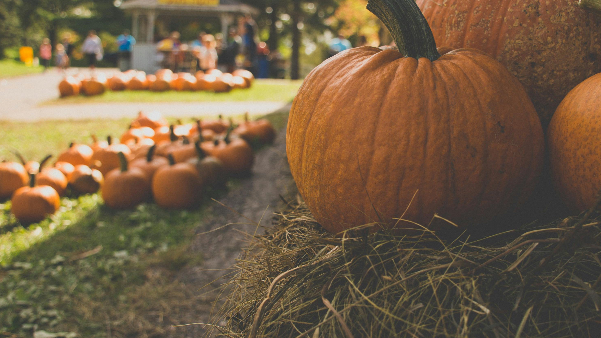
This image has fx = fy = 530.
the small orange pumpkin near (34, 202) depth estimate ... 3.02 m
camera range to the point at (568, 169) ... 1.38 m
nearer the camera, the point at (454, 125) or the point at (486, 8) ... the point at (454, 125)
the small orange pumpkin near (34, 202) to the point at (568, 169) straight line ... 2.91 m
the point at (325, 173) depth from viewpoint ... 1.38 m
